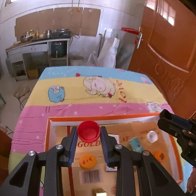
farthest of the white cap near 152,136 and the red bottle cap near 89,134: white cap
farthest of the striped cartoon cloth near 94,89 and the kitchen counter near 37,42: kitchen counter
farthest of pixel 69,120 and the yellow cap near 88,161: pixel 69,120
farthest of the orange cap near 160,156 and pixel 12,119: pixel 12,119
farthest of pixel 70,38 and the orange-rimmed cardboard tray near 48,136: pixel 70,38
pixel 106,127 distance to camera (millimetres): 197
